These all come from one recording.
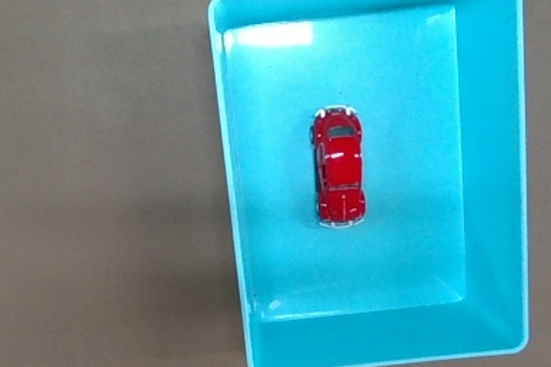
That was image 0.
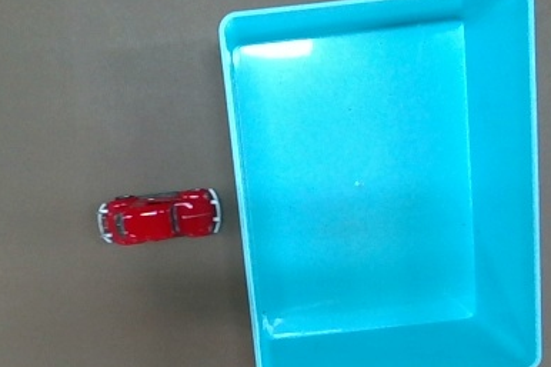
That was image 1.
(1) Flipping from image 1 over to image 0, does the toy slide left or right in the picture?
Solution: right
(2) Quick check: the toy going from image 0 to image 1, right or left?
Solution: left
